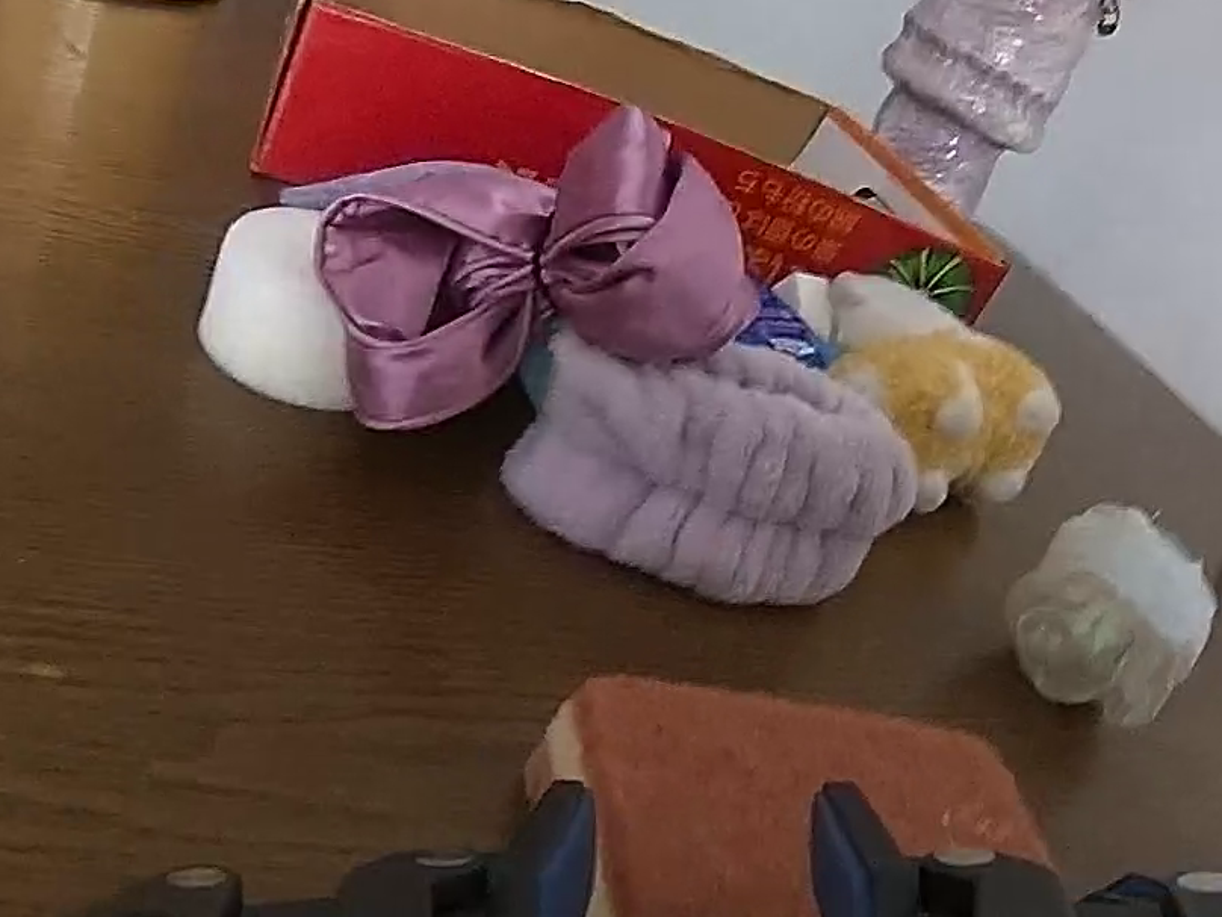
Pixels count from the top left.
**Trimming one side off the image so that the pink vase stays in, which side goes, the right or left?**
Left.

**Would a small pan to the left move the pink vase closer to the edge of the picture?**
Yes.

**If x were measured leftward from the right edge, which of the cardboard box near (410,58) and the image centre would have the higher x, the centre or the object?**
The object.

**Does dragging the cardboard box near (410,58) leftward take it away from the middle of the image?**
Yes.

